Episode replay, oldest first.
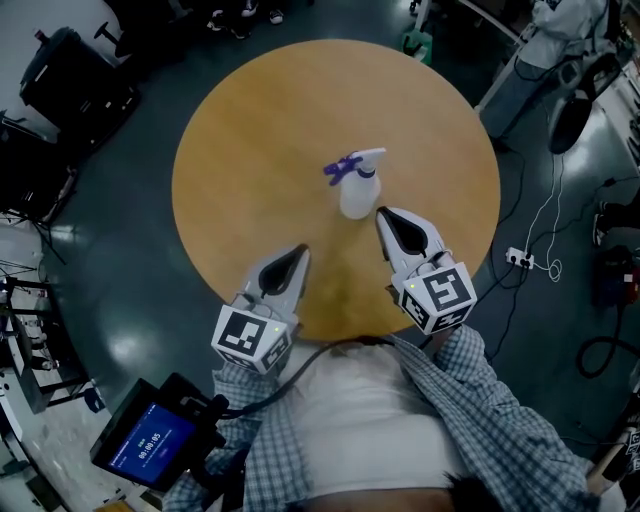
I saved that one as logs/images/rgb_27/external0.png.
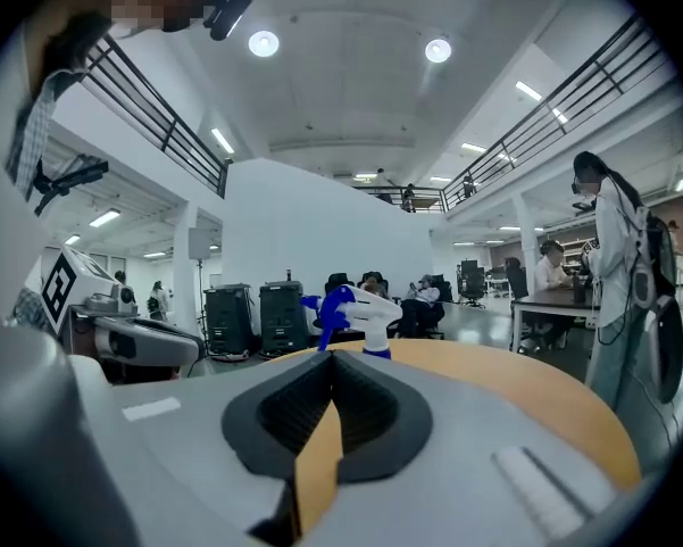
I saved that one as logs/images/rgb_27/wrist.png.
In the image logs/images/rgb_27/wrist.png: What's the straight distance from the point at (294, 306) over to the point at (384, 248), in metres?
1.55 metres.
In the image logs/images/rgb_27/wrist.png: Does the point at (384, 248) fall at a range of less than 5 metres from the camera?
Yes.
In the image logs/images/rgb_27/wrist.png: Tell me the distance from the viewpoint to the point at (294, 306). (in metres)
1.86 metres.
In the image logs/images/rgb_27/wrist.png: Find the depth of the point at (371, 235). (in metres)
2.53 metres.
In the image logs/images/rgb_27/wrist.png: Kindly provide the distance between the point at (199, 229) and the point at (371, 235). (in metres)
2.22 metres.
